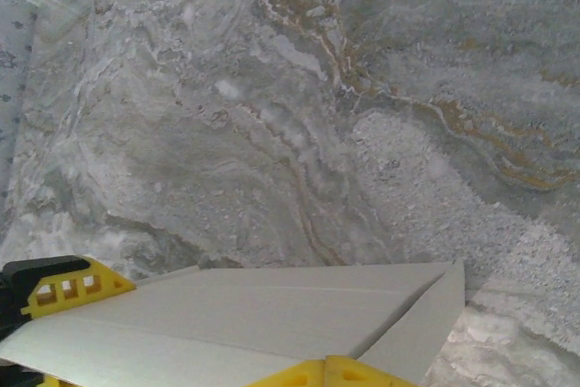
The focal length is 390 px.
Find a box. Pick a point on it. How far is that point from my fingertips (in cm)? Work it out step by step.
Where the fingertips would meet: pixel (325, 378), depth ≈ 9.3 cm
Box: pixel (251, 321), depth ≈ 14.5 cm
Ahead = object depth − fingertip depth = 14.5 − 9.3 = 5.2 cm
Right of the fingertips ≈ -2.7 cm
Down from the fingertips ≈ -0.2 cm
Distance = √(ahead² + right² + down²) = √(5.2² + (-2.7)² + (-0.2)²) = 5.9 cm
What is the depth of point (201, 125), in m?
0.345
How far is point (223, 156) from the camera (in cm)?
32.5
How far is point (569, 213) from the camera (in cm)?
18.9
